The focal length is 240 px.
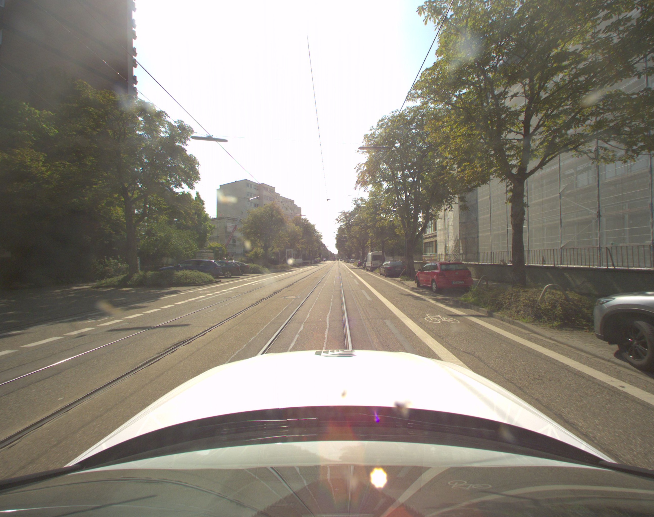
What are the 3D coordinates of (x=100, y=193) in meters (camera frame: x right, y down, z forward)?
(-12.36, -3.33, 13.08)

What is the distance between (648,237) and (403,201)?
12.8 m

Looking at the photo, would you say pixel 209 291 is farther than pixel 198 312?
Yes

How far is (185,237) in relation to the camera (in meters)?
24.0

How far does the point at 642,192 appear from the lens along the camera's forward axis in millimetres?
14546

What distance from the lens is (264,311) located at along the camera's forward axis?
7204mm

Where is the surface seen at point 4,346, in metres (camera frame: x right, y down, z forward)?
(-6.20, 1.68, 4.65)

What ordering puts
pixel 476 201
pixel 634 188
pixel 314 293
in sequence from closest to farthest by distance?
pixel 314 293
pixel 634 188
pixel 476 201

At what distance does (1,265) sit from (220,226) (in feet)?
141

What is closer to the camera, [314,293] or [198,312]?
[198,312]

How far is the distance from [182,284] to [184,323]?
10.2 m

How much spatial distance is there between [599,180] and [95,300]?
27732 millimetres

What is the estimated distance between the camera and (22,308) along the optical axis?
8405 millimetres

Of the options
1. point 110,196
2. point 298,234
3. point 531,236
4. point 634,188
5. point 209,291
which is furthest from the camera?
point 298,234

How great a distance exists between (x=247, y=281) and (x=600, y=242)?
2357 centimetres

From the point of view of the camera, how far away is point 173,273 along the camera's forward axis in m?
15.0

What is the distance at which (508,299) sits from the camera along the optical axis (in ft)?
21.9

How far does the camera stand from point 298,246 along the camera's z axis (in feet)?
200

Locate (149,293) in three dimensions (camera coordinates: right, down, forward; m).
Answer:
(-8.86, 1.77, 11.92)

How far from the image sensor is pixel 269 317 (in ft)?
20.8

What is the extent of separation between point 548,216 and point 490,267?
31.4 ft

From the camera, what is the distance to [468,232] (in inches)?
1212

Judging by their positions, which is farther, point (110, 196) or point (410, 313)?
point (110, 196)
